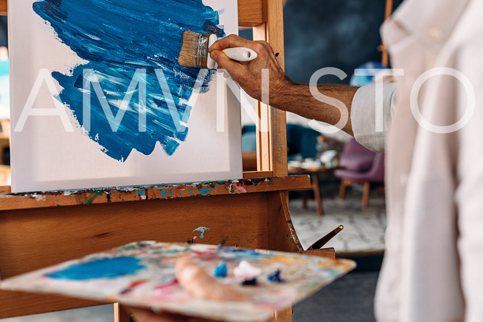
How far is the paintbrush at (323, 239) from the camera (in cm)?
122.8
